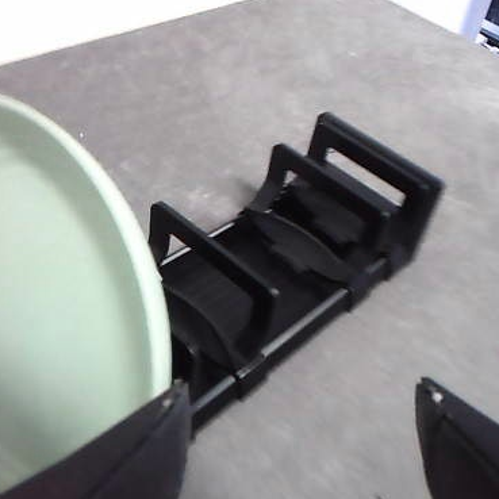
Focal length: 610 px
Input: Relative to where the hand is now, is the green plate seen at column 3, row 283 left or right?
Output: Left.
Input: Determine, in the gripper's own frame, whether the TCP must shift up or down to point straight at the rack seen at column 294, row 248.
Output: Down.
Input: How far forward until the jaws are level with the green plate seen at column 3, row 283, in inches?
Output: 6.2 inches.
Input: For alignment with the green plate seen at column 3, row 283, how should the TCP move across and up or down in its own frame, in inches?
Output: Left 5.5 inches / down 1.2 inches.
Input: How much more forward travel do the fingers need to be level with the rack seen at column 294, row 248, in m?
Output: 0.335 meters.
